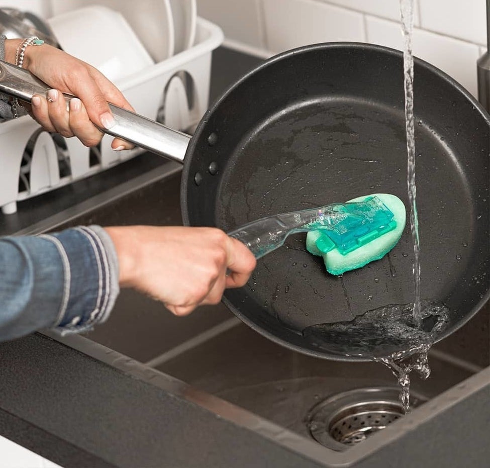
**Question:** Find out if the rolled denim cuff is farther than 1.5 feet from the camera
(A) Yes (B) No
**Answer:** A

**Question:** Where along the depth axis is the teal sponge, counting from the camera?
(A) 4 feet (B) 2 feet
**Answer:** A

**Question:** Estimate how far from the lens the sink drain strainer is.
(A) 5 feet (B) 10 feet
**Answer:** A

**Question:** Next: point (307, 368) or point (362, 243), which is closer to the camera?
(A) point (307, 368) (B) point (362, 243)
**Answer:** B

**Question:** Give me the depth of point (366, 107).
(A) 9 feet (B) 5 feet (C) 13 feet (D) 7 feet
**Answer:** B

